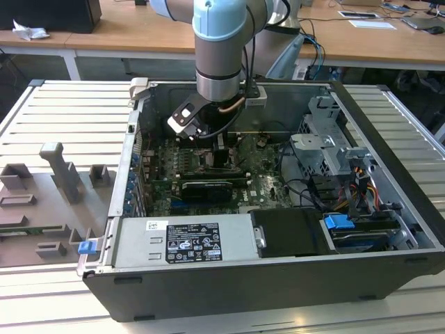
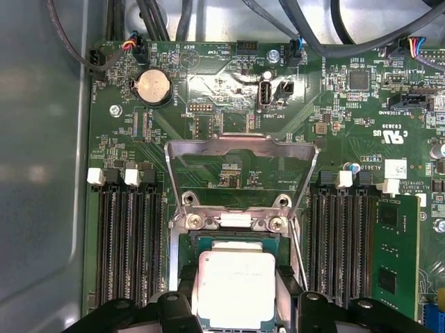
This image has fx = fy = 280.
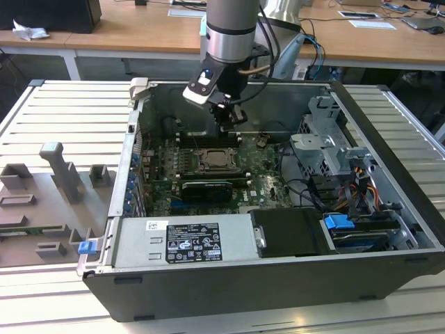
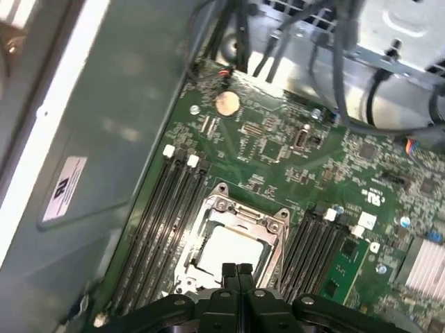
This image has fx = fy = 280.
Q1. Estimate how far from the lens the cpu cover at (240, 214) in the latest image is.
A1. Roughly 22.4 cm

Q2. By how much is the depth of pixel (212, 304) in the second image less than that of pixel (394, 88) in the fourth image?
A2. 8.4 cm

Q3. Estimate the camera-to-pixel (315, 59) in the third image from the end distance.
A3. Roughly 16.5 cm

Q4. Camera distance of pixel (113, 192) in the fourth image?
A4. Roughly 18.2 cm

